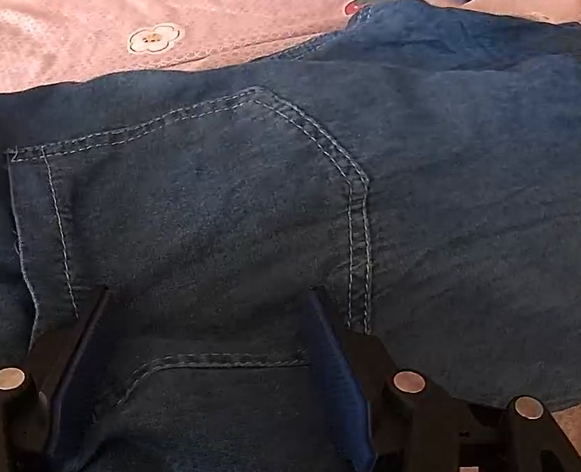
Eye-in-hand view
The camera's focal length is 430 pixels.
- the spot at (x=275, y=301) depth (from camera): 118mm
- the spot at (x=69, y=405) distance to camera: 70mm
- the spot at (x=231, y=118) range from camera: 143mm
- viewer distance to the spot at (x=563, y=222): 139mm
- estimated depth of the spot at (x=387, y=25): 186mm
- estimated 3D distance, the spot at (x=308, y=392) to the spot at (x=275, y=301): 27mm
- the spot at (x=563, y=222) / the spot at (x=387, y=25) distance: 120mm
